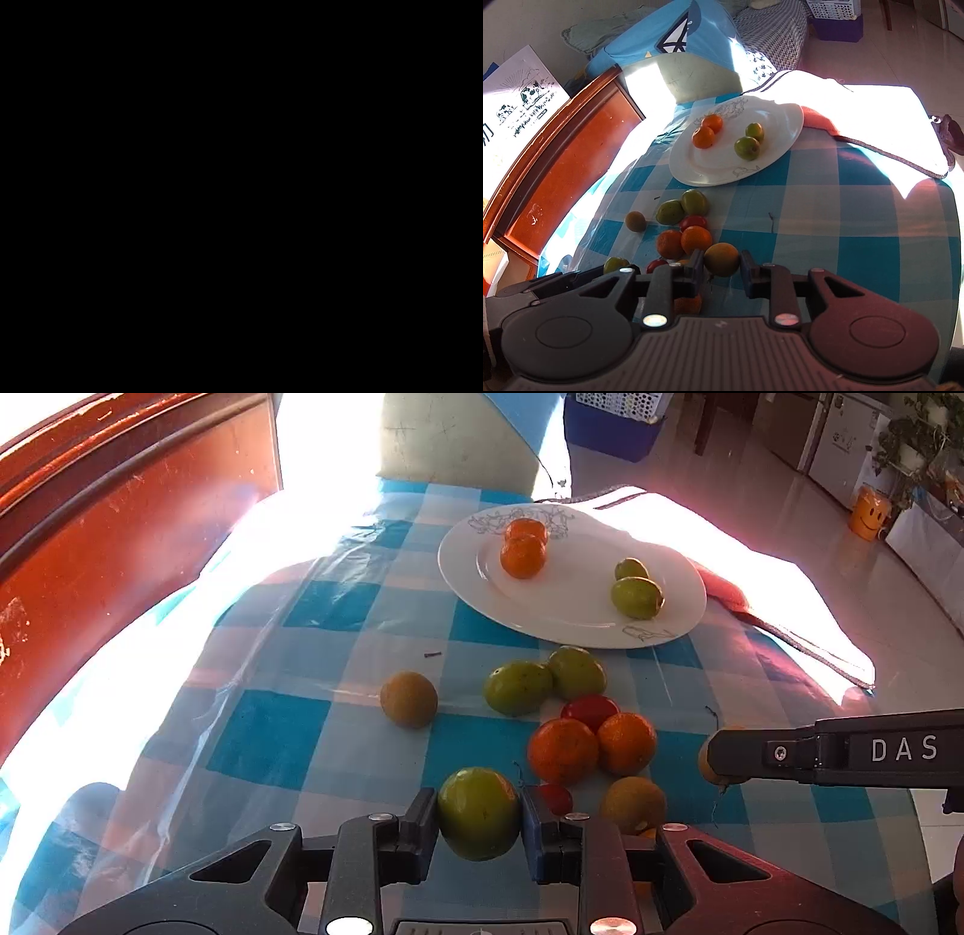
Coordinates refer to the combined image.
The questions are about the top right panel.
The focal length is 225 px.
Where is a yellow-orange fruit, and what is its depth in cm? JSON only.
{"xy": [722, 259], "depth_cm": 13.2}
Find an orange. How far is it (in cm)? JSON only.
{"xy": [697, 239], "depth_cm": 20.4}
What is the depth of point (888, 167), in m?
0.18
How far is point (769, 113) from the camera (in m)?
0.30
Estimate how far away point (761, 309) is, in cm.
16.4
